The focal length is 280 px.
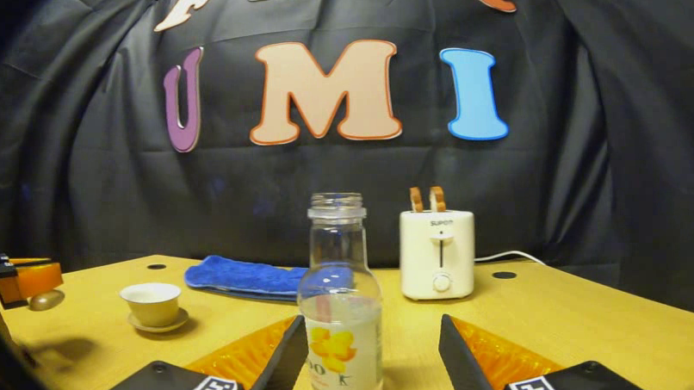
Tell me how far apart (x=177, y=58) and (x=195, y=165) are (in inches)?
17.70

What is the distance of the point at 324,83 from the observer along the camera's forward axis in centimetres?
69.5

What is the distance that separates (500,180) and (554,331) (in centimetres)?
49.0

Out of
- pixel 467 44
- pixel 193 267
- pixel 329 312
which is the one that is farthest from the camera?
pixel 467 44

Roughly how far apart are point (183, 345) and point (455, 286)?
17.64 inches

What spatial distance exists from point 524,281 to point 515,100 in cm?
56.9

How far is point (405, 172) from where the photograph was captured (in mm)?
685

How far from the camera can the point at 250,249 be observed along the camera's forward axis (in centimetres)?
72.9

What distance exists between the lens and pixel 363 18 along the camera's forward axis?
0.70 meters

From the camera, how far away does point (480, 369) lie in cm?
7.9

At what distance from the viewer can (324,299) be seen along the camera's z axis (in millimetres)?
180

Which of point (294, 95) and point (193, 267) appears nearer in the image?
point (193, 267)

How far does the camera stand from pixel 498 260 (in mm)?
661

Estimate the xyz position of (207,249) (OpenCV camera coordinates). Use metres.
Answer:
(-0.418, 0.178, 0.730)

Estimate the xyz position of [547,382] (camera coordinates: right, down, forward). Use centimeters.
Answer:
(6.6, 7.4, 5.3)

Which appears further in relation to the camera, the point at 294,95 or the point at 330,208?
the point at 294,95

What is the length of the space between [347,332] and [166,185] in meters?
0.80

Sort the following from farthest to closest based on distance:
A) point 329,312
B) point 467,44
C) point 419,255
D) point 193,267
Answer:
point 467,44 > point 193,267 > point 419,255 > point 329,312

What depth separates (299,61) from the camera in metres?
0.70

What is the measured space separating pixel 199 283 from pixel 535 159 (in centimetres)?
90.3

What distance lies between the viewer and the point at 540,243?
622 millimetres

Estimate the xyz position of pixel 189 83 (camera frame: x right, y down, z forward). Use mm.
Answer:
(-495, -389, 685)

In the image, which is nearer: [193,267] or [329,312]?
[329,312]
